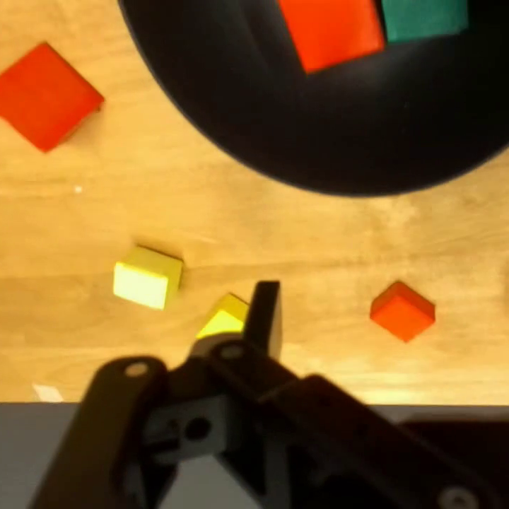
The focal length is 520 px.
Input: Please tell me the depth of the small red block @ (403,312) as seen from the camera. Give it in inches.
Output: 12.8 inches.
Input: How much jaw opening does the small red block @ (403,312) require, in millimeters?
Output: 38 millimeters.
